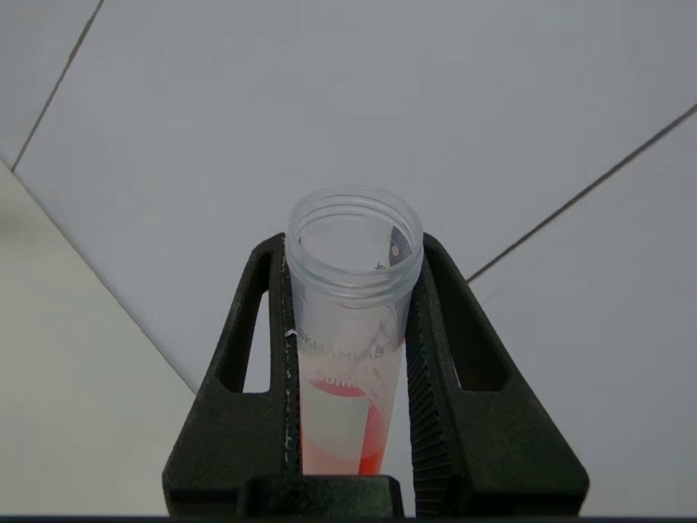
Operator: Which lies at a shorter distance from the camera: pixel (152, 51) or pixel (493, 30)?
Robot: Pixel (493, 30).
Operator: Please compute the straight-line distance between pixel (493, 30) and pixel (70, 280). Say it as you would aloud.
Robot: Forty-four centimetres.
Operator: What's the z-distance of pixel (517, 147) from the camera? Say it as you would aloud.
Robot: Thirty-four centimetres.
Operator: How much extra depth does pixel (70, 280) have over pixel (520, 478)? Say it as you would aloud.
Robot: Thirty-nine centimetres.
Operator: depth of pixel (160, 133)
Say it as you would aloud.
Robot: Forty-two centimetres.
